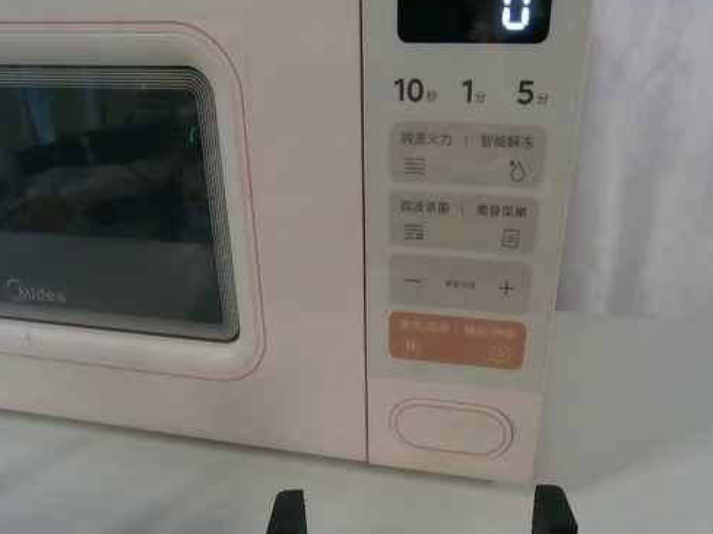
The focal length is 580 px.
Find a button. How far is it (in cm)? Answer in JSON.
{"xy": [456, 428], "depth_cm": 26.8}
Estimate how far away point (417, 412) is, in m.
0.269
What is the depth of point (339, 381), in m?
0.270
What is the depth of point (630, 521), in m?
0.275
